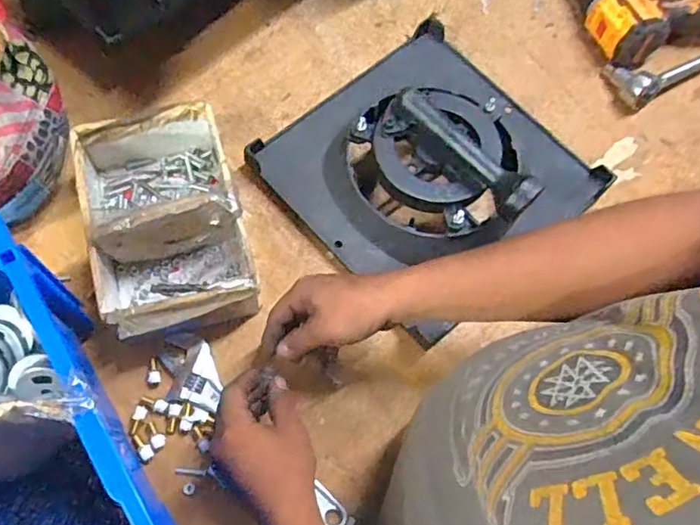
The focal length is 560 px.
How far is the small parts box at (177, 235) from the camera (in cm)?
58.2
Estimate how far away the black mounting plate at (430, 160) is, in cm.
61.6
